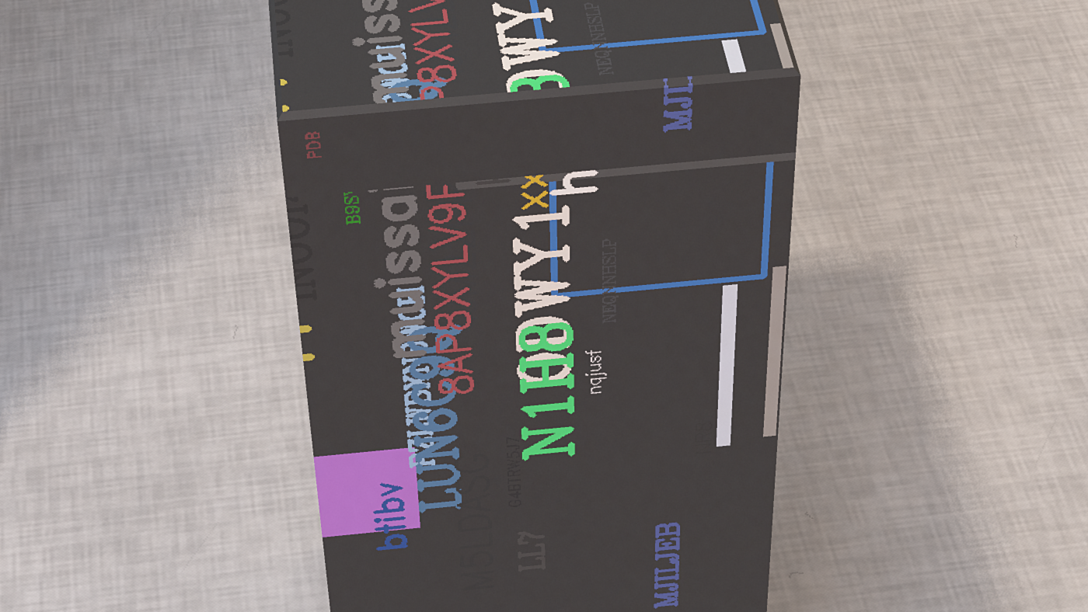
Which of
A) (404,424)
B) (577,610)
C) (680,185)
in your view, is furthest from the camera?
(577,610)

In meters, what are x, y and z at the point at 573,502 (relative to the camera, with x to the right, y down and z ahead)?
(0.004, 0.028, 0.384)

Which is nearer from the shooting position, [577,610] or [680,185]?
[680,185]

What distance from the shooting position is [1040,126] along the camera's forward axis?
24.09 inches

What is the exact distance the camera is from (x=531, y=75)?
0.335 m

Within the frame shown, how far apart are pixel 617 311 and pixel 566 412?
0.77 inches

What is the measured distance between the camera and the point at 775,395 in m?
0.374

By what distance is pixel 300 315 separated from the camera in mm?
353

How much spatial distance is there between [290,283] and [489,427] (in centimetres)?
21.2

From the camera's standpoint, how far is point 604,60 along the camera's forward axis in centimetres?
33.7

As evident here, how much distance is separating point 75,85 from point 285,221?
0.073 meters

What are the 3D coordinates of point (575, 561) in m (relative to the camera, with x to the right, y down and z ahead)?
(0.005, 0.038, 0.393)

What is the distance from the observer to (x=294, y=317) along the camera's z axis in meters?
0.569

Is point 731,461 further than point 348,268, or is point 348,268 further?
point 731,461

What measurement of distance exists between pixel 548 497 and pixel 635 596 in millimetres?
27

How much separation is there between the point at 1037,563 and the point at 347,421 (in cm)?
19.5

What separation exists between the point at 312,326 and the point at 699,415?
0.058m

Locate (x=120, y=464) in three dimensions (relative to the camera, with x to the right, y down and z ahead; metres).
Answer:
(-0.085, 0.032, 0.539)

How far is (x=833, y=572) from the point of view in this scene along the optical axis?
0.515m

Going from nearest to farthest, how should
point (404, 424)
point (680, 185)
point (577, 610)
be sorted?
point (680, 185), point (404, 424), point (577, 610)

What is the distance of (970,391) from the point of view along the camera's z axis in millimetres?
550

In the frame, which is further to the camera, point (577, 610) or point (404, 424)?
point (577, 610)

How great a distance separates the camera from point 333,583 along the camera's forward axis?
39.0 cm
